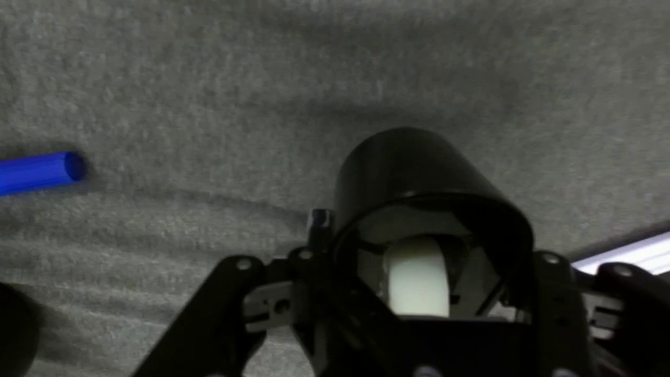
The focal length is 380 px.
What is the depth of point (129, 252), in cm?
22.8
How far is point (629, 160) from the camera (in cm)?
22.9
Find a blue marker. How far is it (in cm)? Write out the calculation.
Location: (36, 173)
Endpoints: (39, 155), (44, 189)
Size in the image = sqrt((44 - 39)^2 + (189 - 155)^2) = 34 px
Real size ≈ 1.7 cm
Depth = focal length * real size / size in the image = 380 * 1.7 / 34 = 19.0 cm
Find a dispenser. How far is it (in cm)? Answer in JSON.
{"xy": [408, 162], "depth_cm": 14.5}
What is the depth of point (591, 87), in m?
0.21
